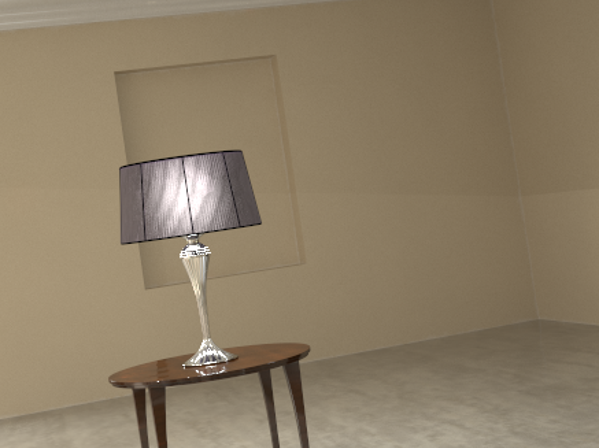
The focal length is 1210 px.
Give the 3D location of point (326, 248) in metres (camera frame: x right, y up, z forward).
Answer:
(0.17, -0.15, 7.69)

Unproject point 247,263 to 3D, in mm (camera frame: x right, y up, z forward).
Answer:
(-328, -250, 7696)

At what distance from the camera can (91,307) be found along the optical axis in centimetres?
727

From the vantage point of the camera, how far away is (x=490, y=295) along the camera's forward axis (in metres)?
8.01

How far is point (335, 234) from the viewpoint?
7.71m

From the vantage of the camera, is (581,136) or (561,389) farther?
(581,136)

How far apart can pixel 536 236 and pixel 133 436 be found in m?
3.28

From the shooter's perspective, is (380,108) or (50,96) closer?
(50,96)

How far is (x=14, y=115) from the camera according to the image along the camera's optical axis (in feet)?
23.5

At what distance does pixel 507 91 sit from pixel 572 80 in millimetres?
856

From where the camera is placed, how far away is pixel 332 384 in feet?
21.6

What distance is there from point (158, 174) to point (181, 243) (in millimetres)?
3746

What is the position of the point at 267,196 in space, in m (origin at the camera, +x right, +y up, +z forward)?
(-0.20, 0.18, 7.75)

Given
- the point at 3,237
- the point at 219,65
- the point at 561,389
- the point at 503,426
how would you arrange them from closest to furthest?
the point at 503,426, the point at 561,389, the point at 3,237, the point at 219,65

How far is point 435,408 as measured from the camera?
5405mm

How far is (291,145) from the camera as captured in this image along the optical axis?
7.64 m

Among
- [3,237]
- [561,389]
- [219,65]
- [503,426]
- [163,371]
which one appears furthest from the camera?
[219,65]

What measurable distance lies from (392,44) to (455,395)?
2940 mm

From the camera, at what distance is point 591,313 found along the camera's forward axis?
24.3 feet

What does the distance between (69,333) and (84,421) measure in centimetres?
81

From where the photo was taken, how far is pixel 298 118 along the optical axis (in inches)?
302

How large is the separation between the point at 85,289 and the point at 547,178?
296cm
